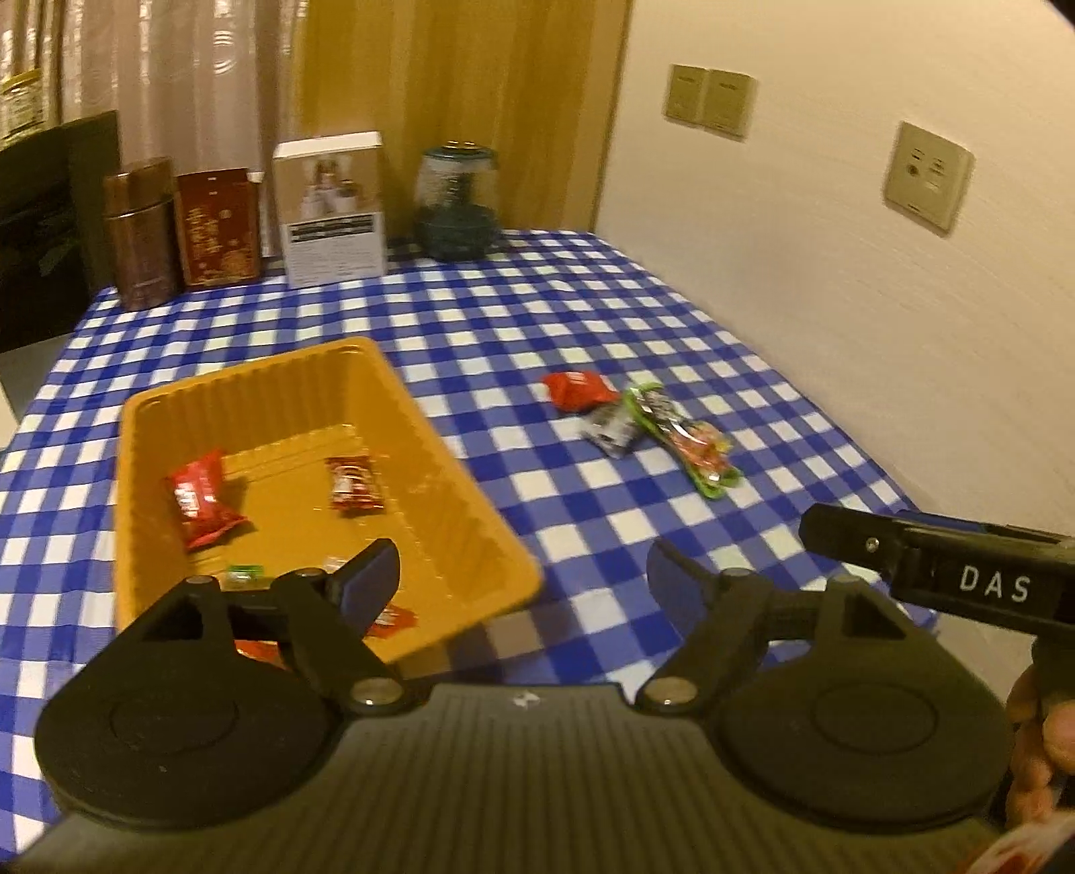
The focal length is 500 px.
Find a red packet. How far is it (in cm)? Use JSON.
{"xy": [578, 391], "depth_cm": 43.8}
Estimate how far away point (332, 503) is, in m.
0.321
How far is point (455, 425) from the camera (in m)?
0.420
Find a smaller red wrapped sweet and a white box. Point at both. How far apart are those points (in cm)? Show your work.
Smaller red wrapped sweet: at (353, 482), depth ~ 33.4 cm
White box: at (334, 204), depth ~ 55.1 cm
Offset in the image plane ~ 33.6 cm
Depth offset = 55.1 - 33.4 = 21.7 cm
Straight-line distance = sqrt(offset in the image plane**2 + depth offset**2) = sqrt(33.6**2 + 21.7**2) = 40.0 cm
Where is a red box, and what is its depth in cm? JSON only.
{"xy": [218, 226], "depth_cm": 53.2}
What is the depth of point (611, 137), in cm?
76.7
